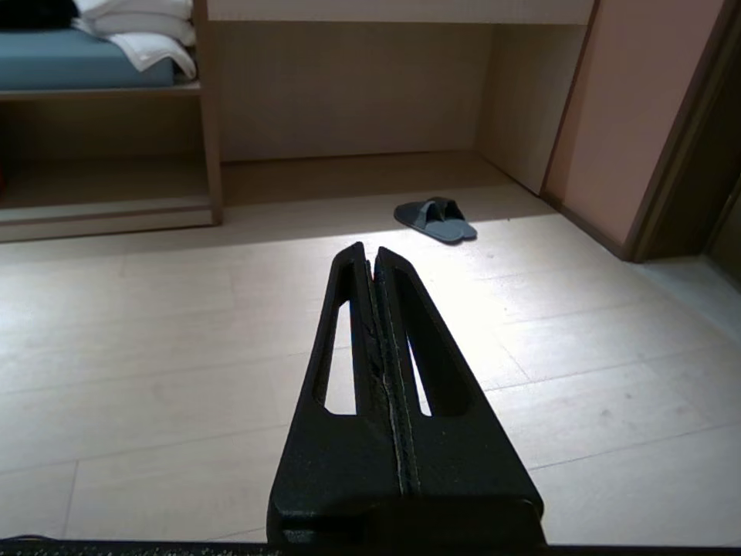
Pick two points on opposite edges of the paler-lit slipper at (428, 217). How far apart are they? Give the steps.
Real size ≈ 22.9 cm
Opposite edges: (401, 204), (461, 233)
Size in the image = √((461 - 401)² + (233 - 204)²) = 67 px
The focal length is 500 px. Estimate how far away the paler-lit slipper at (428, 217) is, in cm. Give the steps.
Depth = focal length × real size / size in the image = 500 × 22.9 / 67 = 170.9 cm
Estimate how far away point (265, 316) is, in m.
1.237
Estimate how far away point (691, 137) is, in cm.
125.5
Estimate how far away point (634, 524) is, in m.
0.803
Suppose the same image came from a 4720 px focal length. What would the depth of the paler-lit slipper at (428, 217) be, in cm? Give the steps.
Depth = focal length × real size / size in the image = 4720 × 22.9 / 67 = 1613.3 cm
